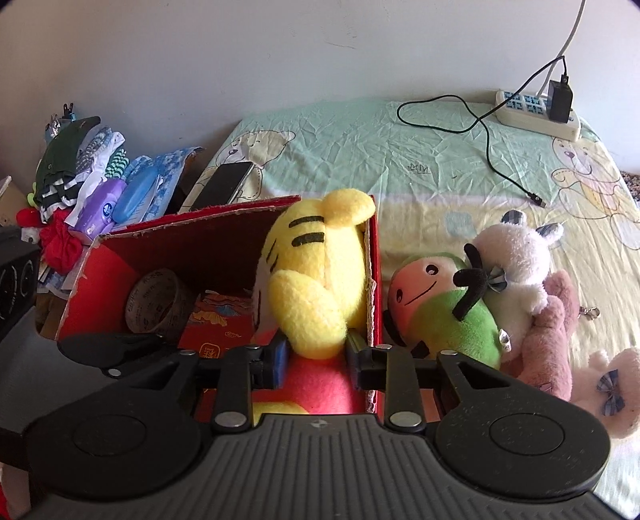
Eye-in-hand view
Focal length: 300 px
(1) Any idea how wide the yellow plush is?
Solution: Approximately 5.3 centimetres
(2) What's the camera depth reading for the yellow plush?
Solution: Approximately 14.9 centimetres
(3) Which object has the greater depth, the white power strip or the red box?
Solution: The white power strip
